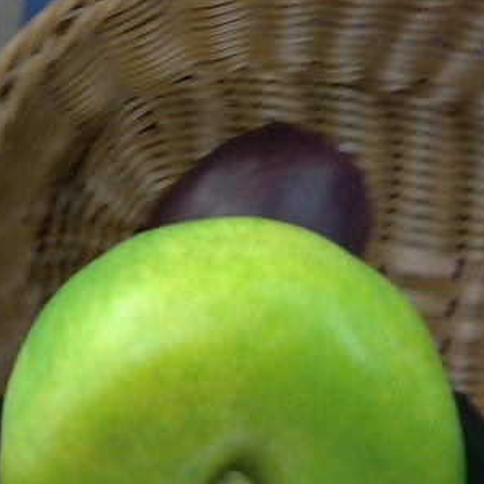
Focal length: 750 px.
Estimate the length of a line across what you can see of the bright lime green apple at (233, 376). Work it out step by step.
Real span: about 7.5 cm
Edge pixels: (12, 376), (446, 376)
Apparent span = 446 - 12 = 434 px
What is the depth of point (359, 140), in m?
0.316
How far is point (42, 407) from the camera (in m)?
0.121
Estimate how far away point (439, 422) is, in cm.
12.3
